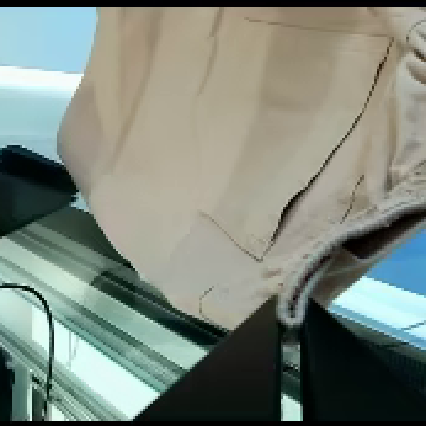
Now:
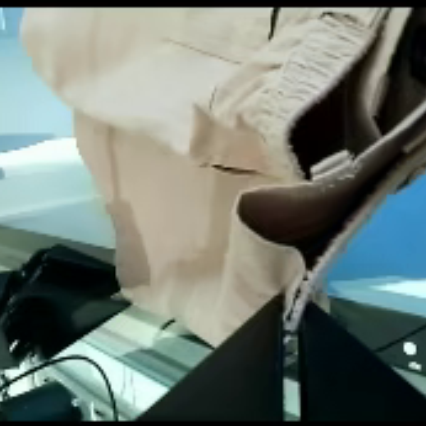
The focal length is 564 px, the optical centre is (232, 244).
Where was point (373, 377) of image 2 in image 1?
on the gripper
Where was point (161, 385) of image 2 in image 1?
[132, 373]
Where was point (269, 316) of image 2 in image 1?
on the gripper
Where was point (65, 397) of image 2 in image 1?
[5, 360]
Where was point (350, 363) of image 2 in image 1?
on the gripper
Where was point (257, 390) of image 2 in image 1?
on the gripper
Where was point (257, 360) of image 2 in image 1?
on the gripper
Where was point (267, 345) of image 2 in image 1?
on the gripper
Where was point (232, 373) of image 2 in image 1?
on the gripper
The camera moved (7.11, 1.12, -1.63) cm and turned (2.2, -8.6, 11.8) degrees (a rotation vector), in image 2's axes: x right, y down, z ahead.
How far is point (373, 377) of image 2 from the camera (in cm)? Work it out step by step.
In image 1: it moves with the camera, so can't triangulate
Estimated depth ~ 11.1 cm
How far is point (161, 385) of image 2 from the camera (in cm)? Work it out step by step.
In image 1: (132, 373)
Lens distortion: small
Corrected for the turn = (132, 373) rotated by (-2.2, 8.6, -11.8) degrees = (247, 403)
Disparity in x = 247 - 161 = 86 px
Pixels from centre = 247 - 232 = 15 px
Depth = (focal length * move right - pixels from centre * move ahead) / disparity = (564 * 7.11 - 15 * (-1.63)) / 86 = (4010.04 - (-24.45)) / 86 = 4034.49 / 86 = 46.9 cm
